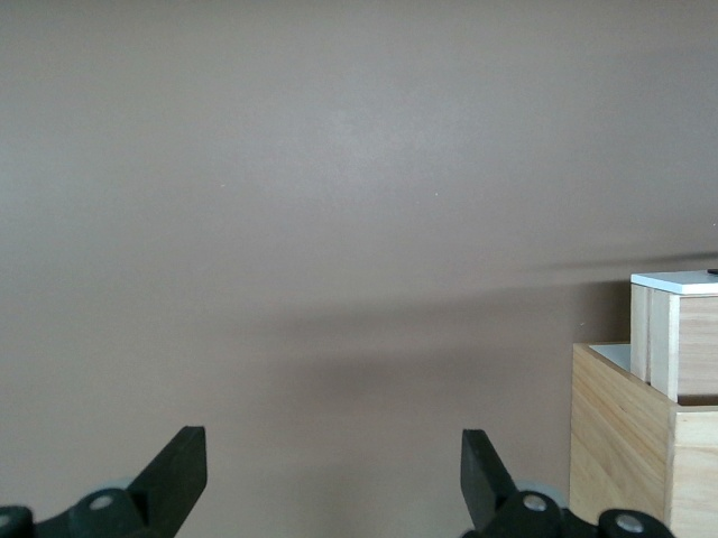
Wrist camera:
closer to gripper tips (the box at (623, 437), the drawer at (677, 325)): The drawer
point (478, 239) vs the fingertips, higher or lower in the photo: Higher
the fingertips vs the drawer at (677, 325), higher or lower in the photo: Lower
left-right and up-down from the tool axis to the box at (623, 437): Right by 289 mm, down by 139 mm
